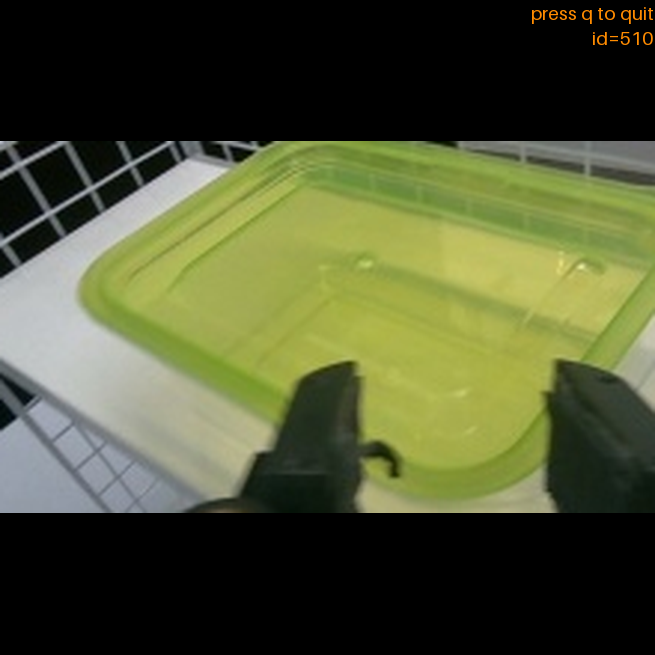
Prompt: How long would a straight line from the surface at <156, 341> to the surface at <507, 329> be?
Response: Straight line: 9.2 centimetres.

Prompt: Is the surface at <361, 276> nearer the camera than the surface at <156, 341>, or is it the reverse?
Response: The surface at <156, 341> sits closer.

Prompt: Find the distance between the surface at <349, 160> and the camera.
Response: Estimated at 22.4 centimetres.

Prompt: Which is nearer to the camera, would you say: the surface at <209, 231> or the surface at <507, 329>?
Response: The surface at <507, 329> is in front.

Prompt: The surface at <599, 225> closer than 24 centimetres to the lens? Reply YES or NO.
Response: YES.

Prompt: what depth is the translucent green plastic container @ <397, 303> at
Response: The depth is 19.1 centimetres.

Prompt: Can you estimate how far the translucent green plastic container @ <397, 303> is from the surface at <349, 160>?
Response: Just about 6.0 centimetres.

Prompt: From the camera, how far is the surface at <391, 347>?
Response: The camera is 18.1 centimetres from the surface at <391, 347>.

